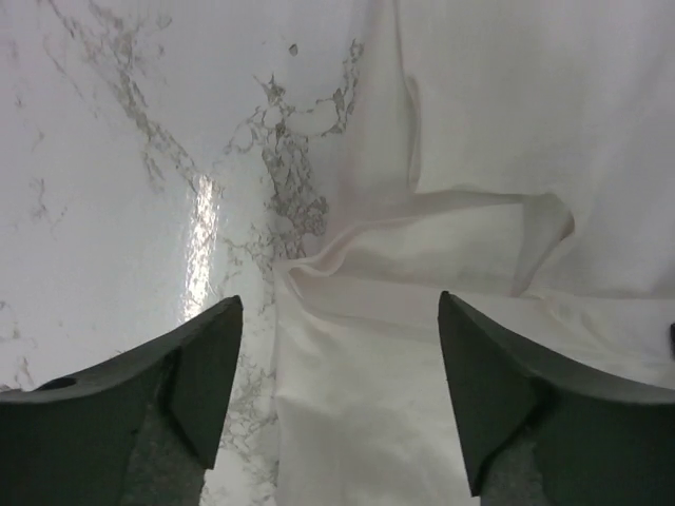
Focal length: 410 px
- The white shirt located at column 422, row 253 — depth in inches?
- 8.2 inches
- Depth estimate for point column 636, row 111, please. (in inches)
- 7.9 inches
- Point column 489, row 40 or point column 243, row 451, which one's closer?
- point column 489, row 40
